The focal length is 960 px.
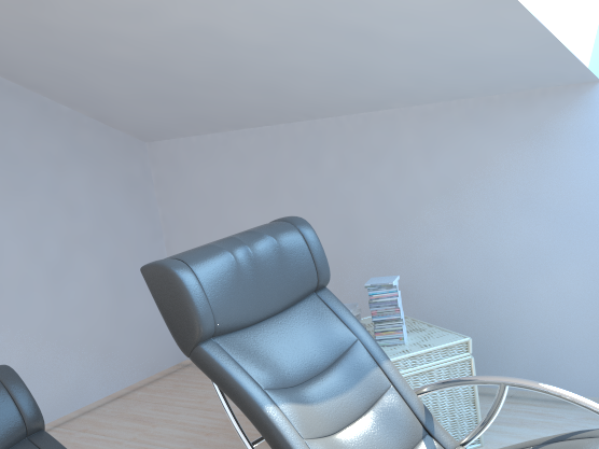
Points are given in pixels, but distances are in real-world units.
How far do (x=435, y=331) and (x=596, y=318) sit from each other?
29.3 inches

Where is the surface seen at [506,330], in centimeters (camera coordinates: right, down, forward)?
(102, 53, 482)

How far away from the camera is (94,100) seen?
17.8 ft

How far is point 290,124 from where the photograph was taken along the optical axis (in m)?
5.36

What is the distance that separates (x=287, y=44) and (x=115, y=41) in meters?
0.85

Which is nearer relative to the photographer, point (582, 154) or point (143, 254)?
point (582, 154)

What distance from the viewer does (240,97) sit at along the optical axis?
507 cm

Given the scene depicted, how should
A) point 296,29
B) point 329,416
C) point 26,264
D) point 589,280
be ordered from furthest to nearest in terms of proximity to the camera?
point 26,264
point 589,280
point 296,29
point 329,416

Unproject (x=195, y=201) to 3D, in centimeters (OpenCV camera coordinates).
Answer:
(-65, -14, 594)

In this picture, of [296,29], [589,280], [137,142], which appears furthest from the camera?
[137,142]

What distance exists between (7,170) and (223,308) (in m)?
2.64

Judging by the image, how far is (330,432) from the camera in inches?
122

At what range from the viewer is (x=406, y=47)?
13.9 ft

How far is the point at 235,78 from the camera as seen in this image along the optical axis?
4.81m

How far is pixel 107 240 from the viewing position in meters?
5.81

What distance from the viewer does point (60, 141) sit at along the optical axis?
5559mm

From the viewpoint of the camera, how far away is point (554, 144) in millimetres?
4480

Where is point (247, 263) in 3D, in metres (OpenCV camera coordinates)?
(-0.18, 0.13, 3.23)

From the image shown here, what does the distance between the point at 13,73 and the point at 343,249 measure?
205 cm

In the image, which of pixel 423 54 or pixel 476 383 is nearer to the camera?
pixel 476 383

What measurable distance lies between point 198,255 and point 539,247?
2096 mm

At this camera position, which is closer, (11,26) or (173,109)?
(11,26)

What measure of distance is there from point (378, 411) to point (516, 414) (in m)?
1.62
